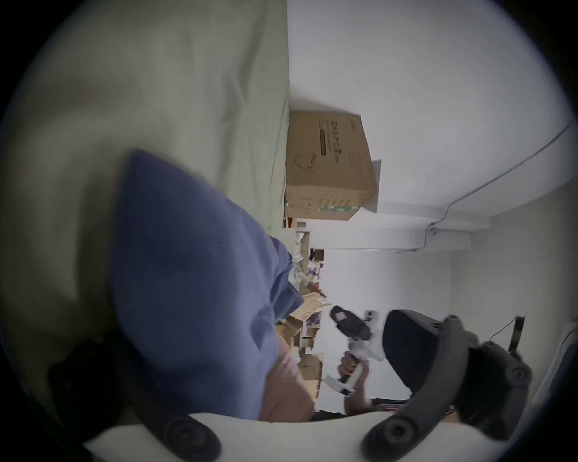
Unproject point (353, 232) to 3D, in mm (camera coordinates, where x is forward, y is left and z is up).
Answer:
(3259, -1270, -29)

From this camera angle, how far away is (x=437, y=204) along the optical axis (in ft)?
6.87

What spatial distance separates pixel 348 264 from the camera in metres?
3.18

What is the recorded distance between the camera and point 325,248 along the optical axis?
323.1 cm

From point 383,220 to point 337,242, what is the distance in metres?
0.97

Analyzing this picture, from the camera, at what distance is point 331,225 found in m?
3.19

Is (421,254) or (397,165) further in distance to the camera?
(421,254)

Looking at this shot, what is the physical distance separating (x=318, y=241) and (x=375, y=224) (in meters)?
1.15

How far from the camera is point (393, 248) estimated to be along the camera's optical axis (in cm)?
310.5

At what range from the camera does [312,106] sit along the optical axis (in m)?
0.94

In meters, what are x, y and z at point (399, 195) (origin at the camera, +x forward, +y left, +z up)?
(2.034, -1.524, 0.497)

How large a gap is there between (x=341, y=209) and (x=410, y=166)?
1.06 metres

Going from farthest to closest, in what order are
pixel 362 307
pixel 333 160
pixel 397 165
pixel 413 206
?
1. pixel 362 307
2. pixel 413 206
3. pixel 397 165
4. pixel 333 160

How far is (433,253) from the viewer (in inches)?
121.67

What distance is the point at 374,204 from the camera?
84.6 centimetres

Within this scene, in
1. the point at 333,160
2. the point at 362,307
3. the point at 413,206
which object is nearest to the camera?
the point at 333,160

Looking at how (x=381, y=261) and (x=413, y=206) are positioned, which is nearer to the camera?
(x=413, y=206)

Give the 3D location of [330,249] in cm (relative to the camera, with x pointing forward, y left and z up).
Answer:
(326.5, -80.4, -36.4)

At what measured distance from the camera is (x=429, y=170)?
1.36 m

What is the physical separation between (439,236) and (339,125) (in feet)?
12.17

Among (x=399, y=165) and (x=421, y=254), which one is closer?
(x=399, y=165)

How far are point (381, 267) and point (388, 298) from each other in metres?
0.67

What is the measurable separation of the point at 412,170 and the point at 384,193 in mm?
659
